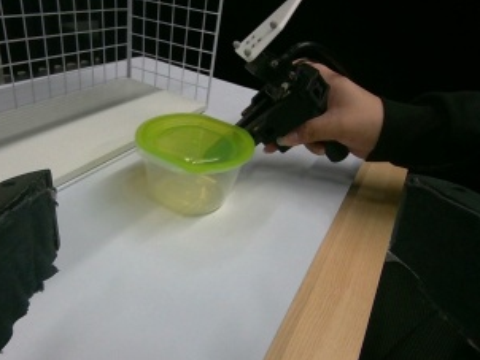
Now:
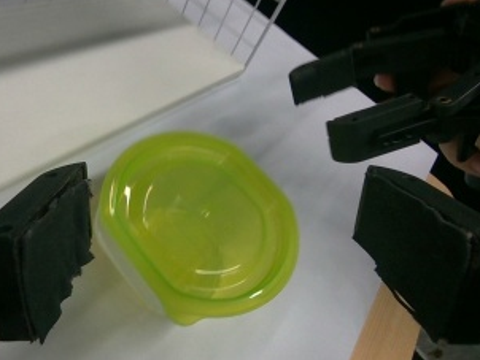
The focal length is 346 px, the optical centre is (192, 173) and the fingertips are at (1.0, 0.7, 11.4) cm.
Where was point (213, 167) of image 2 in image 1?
[194, 126]
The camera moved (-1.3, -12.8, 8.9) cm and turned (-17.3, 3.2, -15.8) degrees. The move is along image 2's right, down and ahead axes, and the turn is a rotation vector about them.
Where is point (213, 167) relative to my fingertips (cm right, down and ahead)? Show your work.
Same point in image 1: (194, 126)
Lens distortion: small
Corrected for the turn = (194, 126) rotated by (17.3, -3.2, 15.8) degrees = (203, 13)
Parallax in y = 13 - 167 = -154 px
Pixels from centre = 13 - 173 = -160 px
Depth = (focal length * move down - pixels from centre * move ahead) / parallax = (346 * (-12.8) - (-160) * 8.9) / (-154) = (-4428.8 - (-1424)) / (-154) = -3004.8 / (-154) = 19.5 cm
Right of the camera = (x - centre x) * depth / focal length = (213 - 192) * 19.5 / 346 = 1.2 cm
Down from the camera = (y - centre y) * depth / focal length = (167 - 173) * 19.5 / 346 = -0.3 cm
Offset = (right, down, depth) - fingertips = (1.2, -0.3, 19.5) - (1.0, 0.7, 11.4) = (0.2, -1.0, 8.1) cm
Would closing now pinch that exact spot? no
